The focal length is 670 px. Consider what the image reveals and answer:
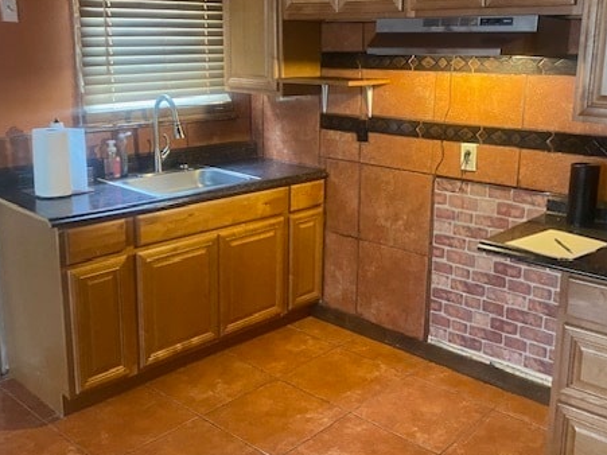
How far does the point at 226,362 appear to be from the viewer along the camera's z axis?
11.1ft

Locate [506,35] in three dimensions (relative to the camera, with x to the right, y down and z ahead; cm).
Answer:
(76, -72, 247)

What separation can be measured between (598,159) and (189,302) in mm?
1891

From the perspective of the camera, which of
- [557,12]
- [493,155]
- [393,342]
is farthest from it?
[393,342]

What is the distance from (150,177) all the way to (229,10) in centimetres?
96

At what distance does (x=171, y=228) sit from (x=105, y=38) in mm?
998

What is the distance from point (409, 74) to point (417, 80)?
0.05 meters

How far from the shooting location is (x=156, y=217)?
9.63 ft

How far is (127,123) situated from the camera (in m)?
3.40

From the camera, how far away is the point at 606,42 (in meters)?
2.24

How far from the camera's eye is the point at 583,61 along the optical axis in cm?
231

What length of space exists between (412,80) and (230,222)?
110cm

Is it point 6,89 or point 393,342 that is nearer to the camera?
point 6,89

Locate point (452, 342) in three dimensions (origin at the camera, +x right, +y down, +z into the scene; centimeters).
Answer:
(73, 56, 327)

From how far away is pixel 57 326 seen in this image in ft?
9.09

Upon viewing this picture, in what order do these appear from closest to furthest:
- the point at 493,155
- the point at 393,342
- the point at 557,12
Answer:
the point at 557,12
the point at 493,155
the point at 393,342

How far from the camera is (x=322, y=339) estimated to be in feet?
11.8

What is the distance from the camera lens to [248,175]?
11.5 ft

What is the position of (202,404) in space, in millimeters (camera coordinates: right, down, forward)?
(-438, 771, 2995)

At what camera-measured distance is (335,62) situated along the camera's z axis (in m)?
3.45

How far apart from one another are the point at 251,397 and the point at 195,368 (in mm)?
414

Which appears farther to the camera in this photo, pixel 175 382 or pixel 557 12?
pixel 175 382
